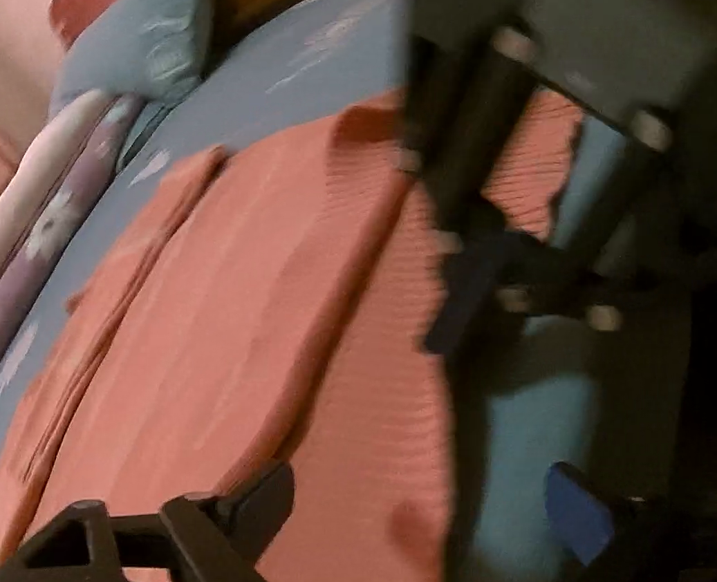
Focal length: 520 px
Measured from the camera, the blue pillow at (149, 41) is 1.000 m away.
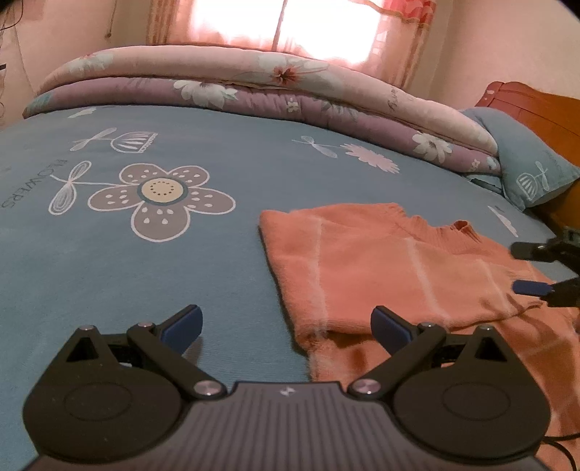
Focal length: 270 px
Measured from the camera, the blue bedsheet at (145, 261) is 0.201 m away.
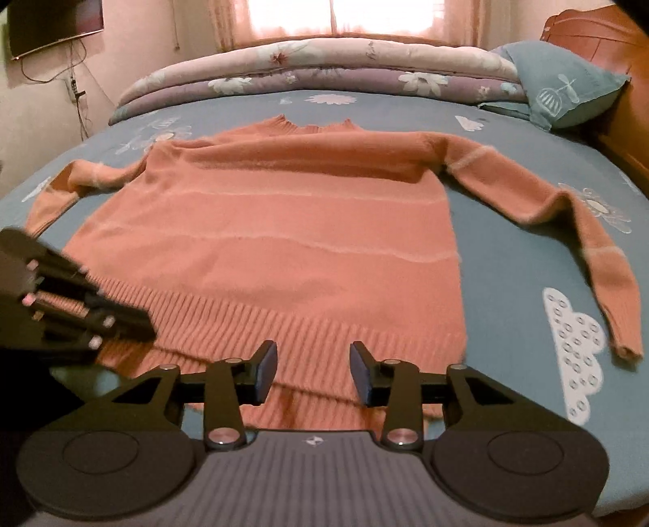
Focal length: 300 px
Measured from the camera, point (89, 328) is 0.148 m away.
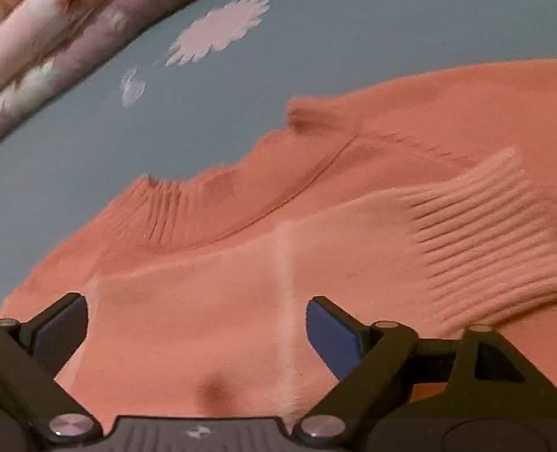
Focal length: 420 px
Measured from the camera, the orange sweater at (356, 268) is 0.164 m away.
